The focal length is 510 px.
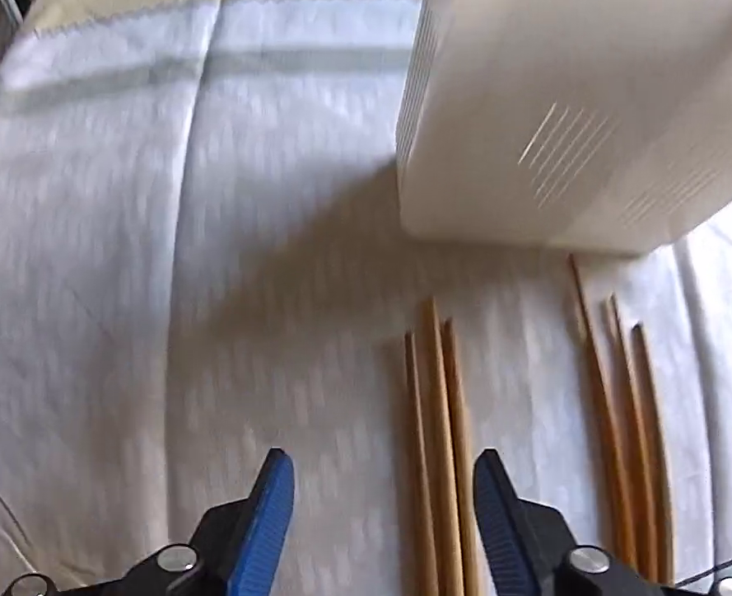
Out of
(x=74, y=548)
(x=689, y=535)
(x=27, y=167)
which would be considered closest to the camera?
(x=74, y=548)

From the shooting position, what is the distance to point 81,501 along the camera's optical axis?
0.162m

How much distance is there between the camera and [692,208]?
17.3cm

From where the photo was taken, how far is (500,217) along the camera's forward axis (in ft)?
0.627

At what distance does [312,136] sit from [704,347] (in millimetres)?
216

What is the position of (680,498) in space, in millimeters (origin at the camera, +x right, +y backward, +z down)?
(142, -183, 88)

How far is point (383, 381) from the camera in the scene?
7.51 inches

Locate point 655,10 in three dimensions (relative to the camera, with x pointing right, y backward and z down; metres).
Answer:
(0.063, -0.086, -0.066)

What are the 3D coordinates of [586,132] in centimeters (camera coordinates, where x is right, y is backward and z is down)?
(6.5, -13.5, -5.0)

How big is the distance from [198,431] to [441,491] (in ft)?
0.306

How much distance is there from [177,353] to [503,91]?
147 mm

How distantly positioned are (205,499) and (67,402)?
0.070 metres

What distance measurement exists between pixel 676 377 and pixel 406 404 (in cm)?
13.1

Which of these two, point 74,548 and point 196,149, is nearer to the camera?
point 74,548

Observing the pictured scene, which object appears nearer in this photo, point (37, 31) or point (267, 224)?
point (267, 224)

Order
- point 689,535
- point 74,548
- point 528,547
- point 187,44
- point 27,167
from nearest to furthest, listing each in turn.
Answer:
point 528,547
point 74,548
point 689,535
point 27,167
point 187,44

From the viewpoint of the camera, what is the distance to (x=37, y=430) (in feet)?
0.556

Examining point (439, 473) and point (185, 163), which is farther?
point (185, 163)

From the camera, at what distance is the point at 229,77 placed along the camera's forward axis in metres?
0.238

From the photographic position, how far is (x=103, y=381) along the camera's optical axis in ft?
0.590

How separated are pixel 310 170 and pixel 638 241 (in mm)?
152

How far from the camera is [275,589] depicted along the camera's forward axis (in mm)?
159

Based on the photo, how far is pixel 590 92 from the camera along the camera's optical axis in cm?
11.8
